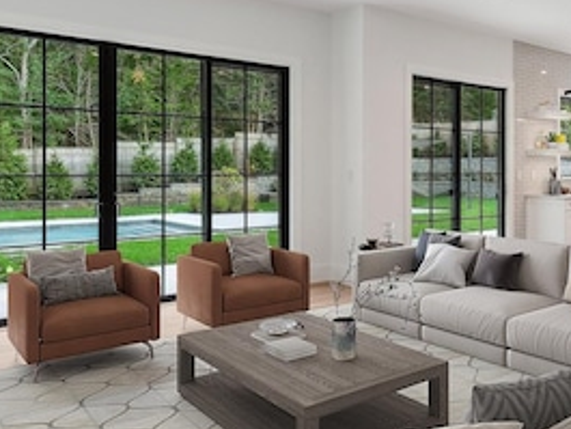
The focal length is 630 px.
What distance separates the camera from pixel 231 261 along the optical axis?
5.20m

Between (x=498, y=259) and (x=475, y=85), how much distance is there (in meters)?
3.85

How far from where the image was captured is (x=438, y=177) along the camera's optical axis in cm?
745

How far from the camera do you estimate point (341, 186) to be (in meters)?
6.93

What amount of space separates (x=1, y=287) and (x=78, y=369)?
1685 millimetres

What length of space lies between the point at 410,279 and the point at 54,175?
3.04m

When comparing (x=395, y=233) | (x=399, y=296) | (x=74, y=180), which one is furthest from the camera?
(x=395, y=233)

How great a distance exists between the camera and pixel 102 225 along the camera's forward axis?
5906mm

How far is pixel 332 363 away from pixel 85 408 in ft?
4.72

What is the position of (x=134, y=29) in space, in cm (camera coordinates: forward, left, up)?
(585, 126, 164)

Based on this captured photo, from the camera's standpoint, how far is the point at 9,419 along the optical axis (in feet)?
12.1

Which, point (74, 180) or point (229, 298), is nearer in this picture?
point (229, 298)

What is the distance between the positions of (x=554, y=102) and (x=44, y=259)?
6841 millimetres

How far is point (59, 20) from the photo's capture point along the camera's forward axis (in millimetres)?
5533

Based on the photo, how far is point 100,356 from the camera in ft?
15.4

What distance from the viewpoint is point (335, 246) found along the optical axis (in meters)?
7.01

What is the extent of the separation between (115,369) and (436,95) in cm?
473

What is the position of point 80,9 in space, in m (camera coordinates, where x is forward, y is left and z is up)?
(5.62, 1.63, 1.72)

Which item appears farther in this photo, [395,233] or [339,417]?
[395,233]

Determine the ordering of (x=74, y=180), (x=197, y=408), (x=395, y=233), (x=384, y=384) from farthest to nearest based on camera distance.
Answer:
(x=395, y=233)
(x=74, y=180)
(x=197, y=408)
(x=384, y=384)

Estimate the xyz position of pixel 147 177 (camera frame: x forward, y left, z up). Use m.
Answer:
(6.08, 1.17, 0.35)

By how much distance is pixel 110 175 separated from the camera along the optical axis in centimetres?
591

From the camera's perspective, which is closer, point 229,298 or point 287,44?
point 229,298
